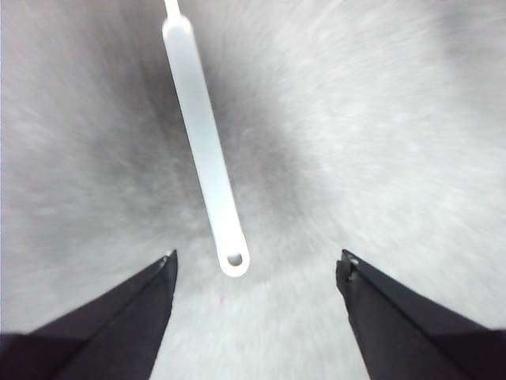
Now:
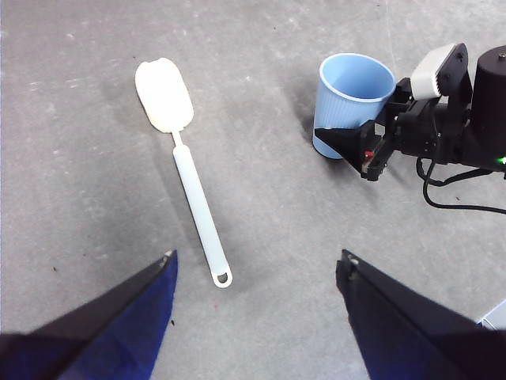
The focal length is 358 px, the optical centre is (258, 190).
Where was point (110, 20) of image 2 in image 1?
out of view
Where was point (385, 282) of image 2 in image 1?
on the gripper
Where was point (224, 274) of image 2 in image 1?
[238, 255]
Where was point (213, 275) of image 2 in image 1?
[219, 256]
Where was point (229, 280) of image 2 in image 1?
[245, 264]
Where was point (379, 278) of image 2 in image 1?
on the gripper
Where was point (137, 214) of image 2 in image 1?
[105, 143]
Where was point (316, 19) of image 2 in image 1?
out of view
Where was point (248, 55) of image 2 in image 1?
out of view
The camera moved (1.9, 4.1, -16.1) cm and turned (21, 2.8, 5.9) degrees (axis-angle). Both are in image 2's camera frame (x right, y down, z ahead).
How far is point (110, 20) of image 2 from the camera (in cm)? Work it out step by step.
Match in image 1: out of view, so can't triangulate
Depth by eye ≈ 52.0 cm
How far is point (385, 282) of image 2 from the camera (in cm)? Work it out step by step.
Match in image 1: it moves with the camera, so can't triangulate
Depth by eye ≈ 10.3 cm
